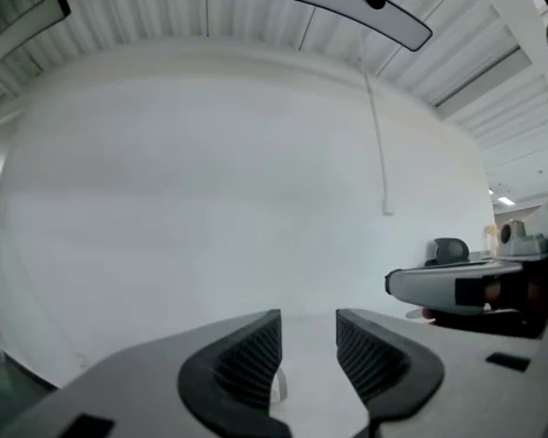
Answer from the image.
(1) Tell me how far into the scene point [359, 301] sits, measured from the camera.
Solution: 78.5 cm
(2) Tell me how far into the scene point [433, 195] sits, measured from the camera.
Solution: 101.3 cm
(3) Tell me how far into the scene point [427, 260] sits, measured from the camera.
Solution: 88.4 cm
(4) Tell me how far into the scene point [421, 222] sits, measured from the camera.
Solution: 94.3 cm
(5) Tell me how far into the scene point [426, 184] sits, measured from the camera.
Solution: 102.3 cm
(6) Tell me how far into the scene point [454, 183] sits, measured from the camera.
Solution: 109.1 cm
